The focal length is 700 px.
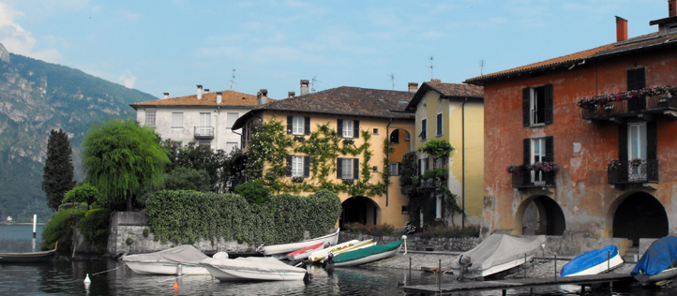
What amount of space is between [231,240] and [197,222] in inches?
120

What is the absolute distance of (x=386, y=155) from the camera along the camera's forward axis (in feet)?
188

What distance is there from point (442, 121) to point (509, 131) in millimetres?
11868

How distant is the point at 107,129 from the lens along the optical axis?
48.4 metres

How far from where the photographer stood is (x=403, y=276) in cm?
3501

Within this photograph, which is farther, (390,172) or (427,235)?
(390,172)

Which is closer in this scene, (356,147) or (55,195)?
(356,147)

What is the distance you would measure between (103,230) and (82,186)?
12.4m

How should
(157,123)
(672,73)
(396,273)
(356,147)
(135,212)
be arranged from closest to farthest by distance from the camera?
1. (672,73)
2. (396,273)
3. (135,212)
4. (356,147)
5. (157,123)

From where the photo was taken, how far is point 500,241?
3141 cm

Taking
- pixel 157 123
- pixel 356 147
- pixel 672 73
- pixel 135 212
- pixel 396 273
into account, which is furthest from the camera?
pixel 157 123

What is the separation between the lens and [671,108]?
100 feet

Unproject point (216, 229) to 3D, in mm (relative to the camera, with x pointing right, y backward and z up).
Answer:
(-8688, -49331, -5823)

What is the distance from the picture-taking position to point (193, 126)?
74012 millimetres

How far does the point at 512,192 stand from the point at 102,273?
74.1 feet

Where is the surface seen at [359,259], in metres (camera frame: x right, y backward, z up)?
(1.25, -41.42, -6.60)

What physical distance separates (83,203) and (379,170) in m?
27.5

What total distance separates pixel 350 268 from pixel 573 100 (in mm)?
15792

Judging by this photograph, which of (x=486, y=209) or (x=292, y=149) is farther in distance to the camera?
(x=292, y=149)

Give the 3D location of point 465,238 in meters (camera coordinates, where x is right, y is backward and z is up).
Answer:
(7.49, -41.22, -5.34)

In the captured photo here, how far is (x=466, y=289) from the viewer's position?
25302mm

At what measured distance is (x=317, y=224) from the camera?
53218 millimetres

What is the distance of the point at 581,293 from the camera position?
2793 centimetres
